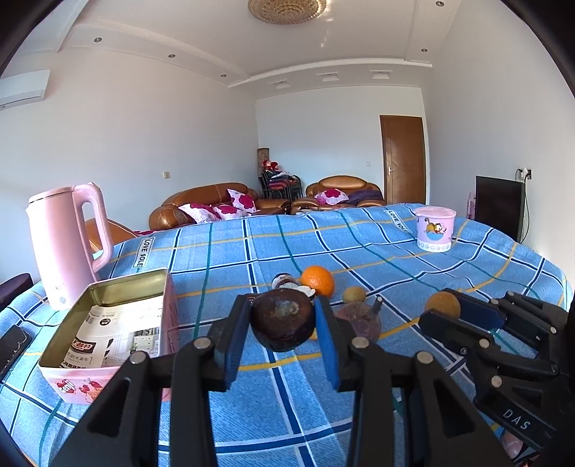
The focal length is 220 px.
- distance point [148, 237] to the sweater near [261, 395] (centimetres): sweater not visible
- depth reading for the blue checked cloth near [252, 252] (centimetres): 42.0
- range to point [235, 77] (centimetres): 295.6
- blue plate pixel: can't see any blue plate
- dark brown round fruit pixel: [282, 320]
